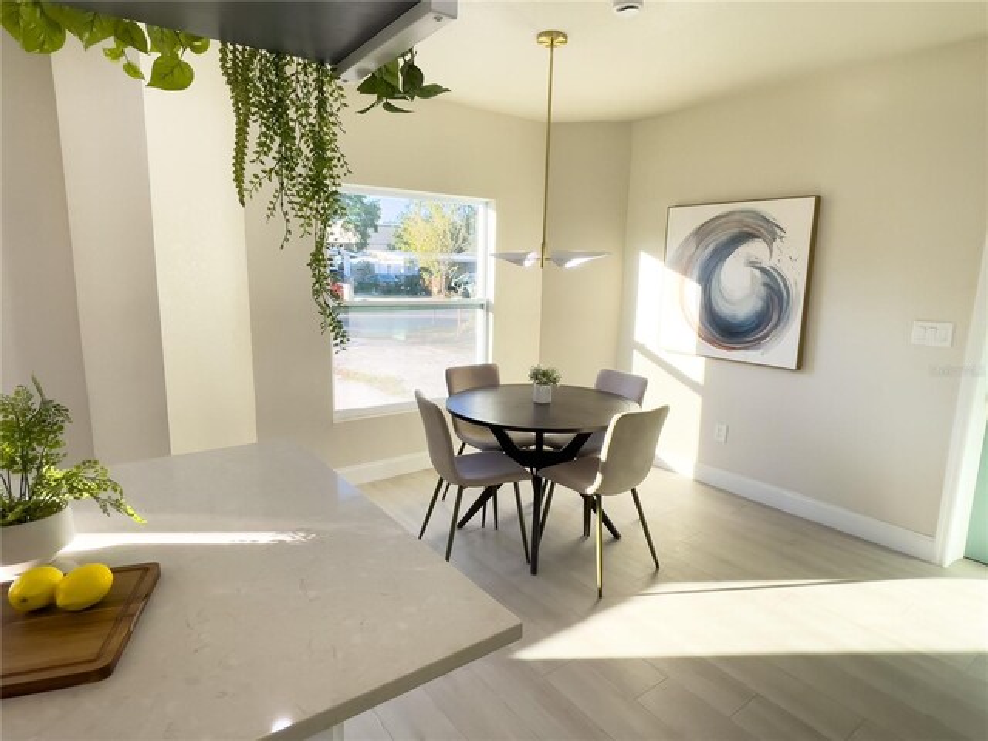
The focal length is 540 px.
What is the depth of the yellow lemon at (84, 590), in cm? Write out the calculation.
Opposite edges: (54, 599), (113, 575)
Actual size ≈ 10.4 cm
Size in the image = √((113 - 54)² + (599 - 575)²) = 64 px
Distance = focal length × actual size / size in the image = 540 × 10.4 / 64 = 87.8 cm
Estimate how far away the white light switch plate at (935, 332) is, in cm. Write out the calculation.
Opposite edges: (911, 332), (953, 335)
Actual size ≈ 21.8 cm
Size in the image = √((953 - 911)² + (335 - 332)²) = 42 px
Distance = focal length × actual size / size in the image = 540 × 21.8 / 42 = 280.3 cm
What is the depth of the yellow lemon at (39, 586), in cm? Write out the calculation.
Opposite edges: (9, 604), (63, 573)
Actual size ≈ 9.9 cm
Size in the image = √((63 - 9)² + (604 - 573)²) = 62 px
Distance = focal length × actual size / size in the image = 540 × 9.9 / 62 = 86.2 cm
